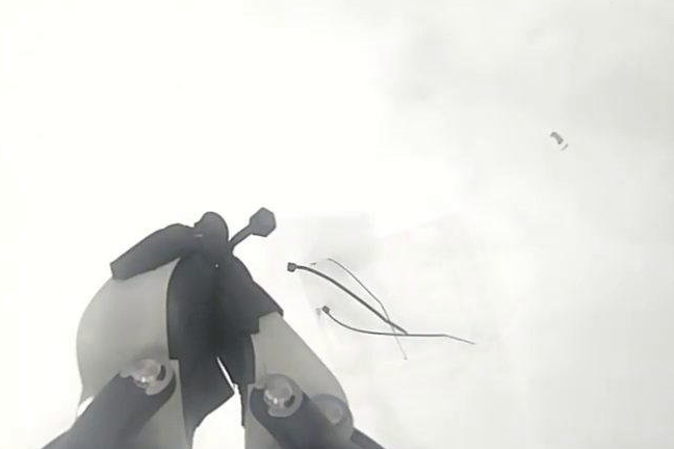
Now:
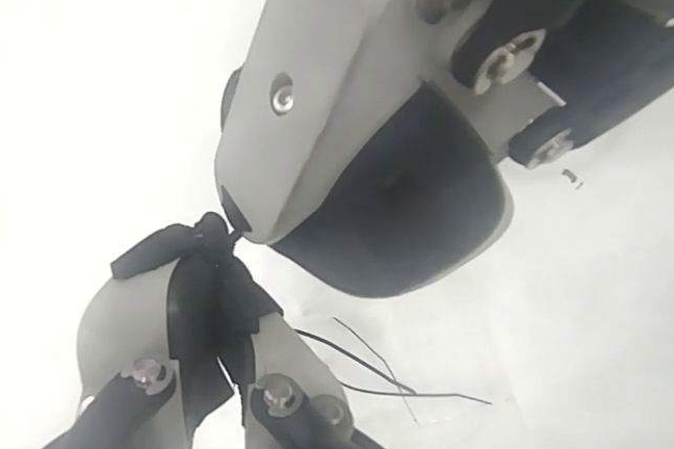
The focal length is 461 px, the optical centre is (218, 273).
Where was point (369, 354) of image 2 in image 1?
[363, 292]
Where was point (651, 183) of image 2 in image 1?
[630, 141]
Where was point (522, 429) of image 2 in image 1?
[502, 366]
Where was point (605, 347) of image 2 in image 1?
[581, 291]
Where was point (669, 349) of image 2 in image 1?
[637, 294]
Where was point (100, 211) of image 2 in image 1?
[120, 156]
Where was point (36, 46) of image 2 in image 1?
out of view
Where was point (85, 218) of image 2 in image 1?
[106, 163]
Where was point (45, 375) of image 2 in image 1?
[61, 312]
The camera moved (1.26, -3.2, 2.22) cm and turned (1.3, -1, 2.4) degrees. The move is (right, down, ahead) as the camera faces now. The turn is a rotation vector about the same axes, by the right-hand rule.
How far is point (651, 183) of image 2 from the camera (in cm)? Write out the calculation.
Match in image 1: (630, 141)
Lens distortion: small
Corrected for the turn = (630, 141) rotated by (-1.3, 1, -2.4) degrees = (636, 133)
Disparity in y = 133 − 183 = -50 px
Pixels from centre = 133 − 273 = -140 px
Depth = (focal length × move down − pixels from centre × move ahead) ÷ disparity = (461 × (-3.2) − (-140) × 2.22) ÷ (-50) = (-1475.2 − (-310.8)) ÷ (-50) = -1164.4 ÷ (-50) = 23.3 cm
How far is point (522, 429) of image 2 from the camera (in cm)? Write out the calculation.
Match in image 1: (502, 366)
Lens distortion: small
Corrected for the turn = (502, 366) rotated by (-1.3, 1, -2.4) degrees = (519, 366)
Disparity in y = 366 − 429 = -63 px
Pixels from centre = 366 − 273 = 93 px
Depth = (focal length × move down − pixels from centre × move ahead) ÷ disparity = (461 × (-3.2) − 93 × 2.22) ÷ (-63) = (-1475.2 − 206.46) ÷ (-63) = -1681.66 ÷ (-63) = 26.7 cm
